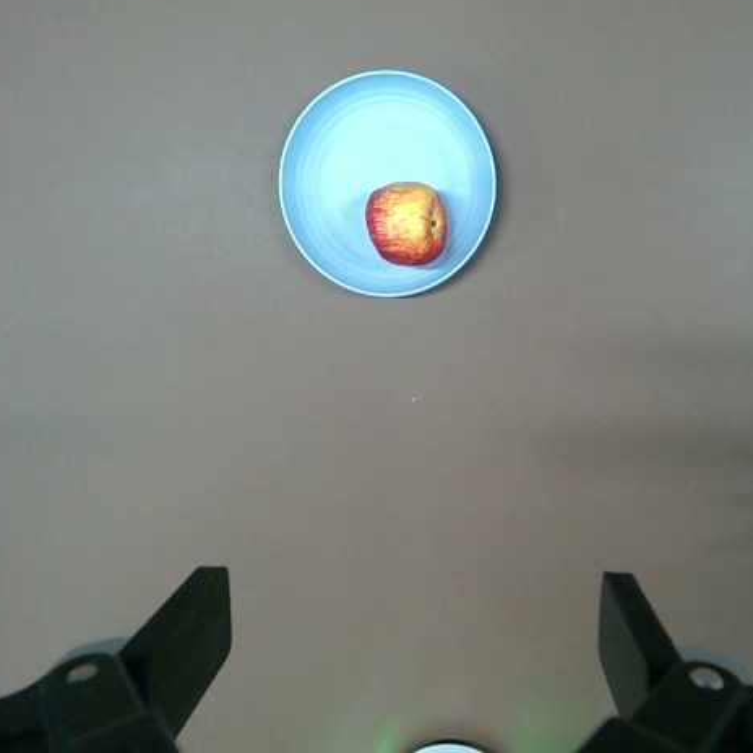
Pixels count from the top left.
**Question:** Measure the width of the apple located at (406, 216) from the image.
**Answer:** roughly 6.8 centimetres

**Question:** Looking at the blue plate, how wide is it?
**Answer:** It measures about 19.8 centimetres.

**Question:** Using depth, how far is the apple located at (406, 216) from the blue plate located at (380, 129)?
**Answer:** ~11.3 centimetres

